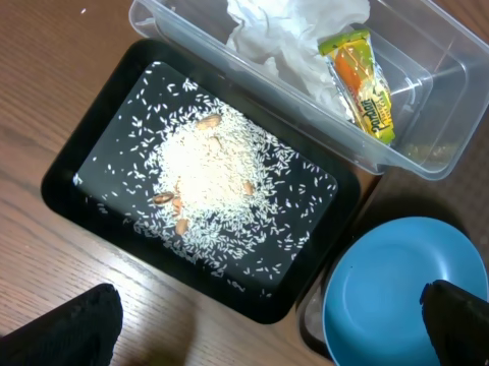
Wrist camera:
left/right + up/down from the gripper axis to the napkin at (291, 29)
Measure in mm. right 22 millimetres; up 66 millimetres
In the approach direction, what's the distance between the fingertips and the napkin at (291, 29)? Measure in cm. 28.4 centimetres
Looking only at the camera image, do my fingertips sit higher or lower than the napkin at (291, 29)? lower
